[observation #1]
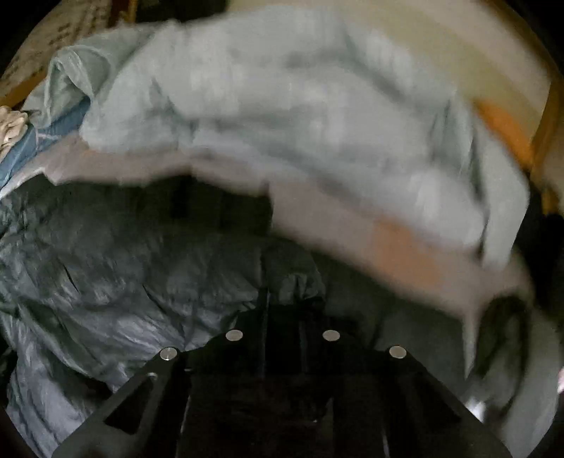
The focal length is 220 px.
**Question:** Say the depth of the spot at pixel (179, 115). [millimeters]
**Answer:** It's roughly 304 mm from the lens.

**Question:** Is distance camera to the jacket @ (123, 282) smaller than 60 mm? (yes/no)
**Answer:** No

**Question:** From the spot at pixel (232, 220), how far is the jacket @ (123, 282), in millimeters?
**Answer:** I get 123 mm.

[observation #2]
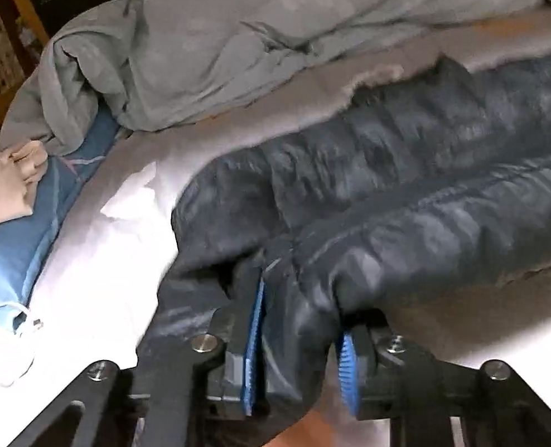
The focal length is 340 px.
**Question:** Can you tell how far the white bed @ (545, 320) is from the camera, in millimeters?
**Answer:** 164 mm from the camera.

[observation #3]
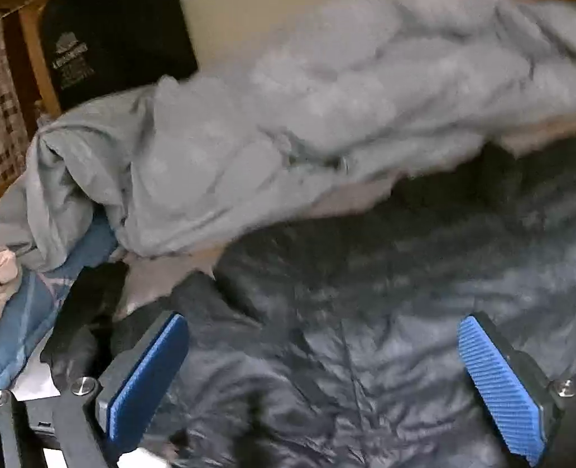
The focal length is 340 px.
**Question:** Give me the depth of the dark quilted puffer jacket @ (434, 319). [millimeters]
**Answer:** It's roughly 199 mm from the lens.

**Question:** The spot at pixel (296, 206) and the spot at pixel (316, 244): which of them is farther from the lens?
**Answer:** I'd go with the spot at pixel (296, 206).

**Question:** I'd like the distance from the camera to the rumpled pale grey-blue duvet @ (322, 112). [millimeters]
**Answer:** The depth is 491 mm.

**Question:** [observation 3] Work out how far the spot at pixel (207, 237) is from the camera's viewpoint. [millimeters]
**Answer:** 474 mm from the camera.

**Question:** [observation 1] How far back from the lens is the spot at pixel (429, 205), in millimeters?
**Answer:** Depth: 260 mm.

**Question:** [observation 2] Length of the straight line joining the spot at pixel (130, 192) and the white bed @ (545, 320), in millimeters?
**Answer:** roughly 524 mm

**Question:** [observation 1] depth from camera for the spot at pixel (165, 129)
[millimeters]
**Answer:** The camera is 315 mm from the spot at pixel (165, 129).

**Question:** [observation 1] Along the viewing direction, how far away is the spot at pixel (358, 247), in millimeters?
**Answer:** Roughly 262 mm from the viewpoint.

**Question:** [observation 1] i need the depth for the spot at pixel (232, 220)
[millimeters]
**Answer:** It's roughly 211 mm from the lens.

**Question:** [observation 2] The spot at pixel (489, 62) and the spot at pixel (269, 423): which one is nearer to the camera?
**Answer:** It's the spot at pixel (269, 423).

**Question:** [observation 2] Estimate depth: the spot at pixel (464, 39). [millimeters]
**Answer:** The depth is 491 mm.

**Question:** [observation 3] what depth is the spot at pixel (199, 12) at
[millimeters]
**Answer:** That's 865 mm.

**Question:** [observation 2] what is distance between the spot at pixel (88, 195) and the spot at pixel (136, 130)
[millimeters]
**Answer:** Just about 208 mm.

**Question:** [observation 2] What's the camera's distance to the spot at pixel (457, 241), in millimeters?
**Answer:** Maybe 94 mm.

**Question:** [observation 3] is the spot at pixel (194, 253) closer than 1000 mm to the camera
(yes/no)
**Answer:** Yes

